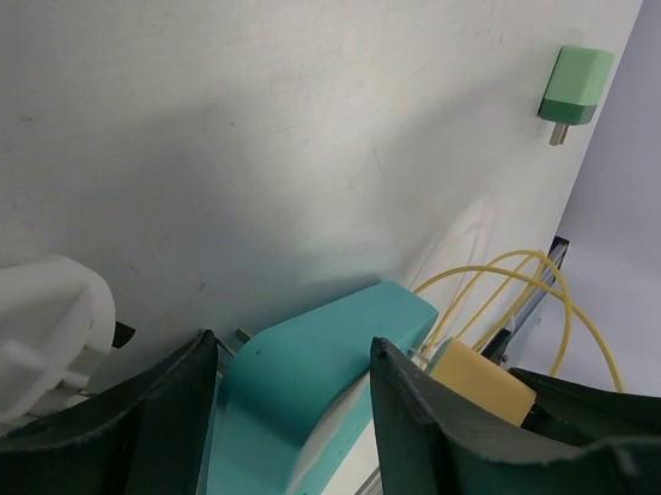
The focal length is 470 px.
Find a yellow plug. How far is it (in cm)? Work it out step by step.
Position in the image: (462, 370)
Edge pixels: (441, 356), (528, 411)
Apparent size = √((528 − 441)² + (411 − 356)²) = 103 px
Real size ≈ 4.1 cm
Depth = focal length × real size / apparent size = 470 × 4.1 / 103 = 18.7 cm
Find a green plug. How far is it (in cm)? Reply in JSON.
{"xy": [582, 68], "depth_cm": 29.2}
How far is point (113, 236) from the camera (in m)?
0.113
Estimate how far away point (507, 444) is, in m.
0.068
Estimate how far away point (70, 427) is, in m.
0.076
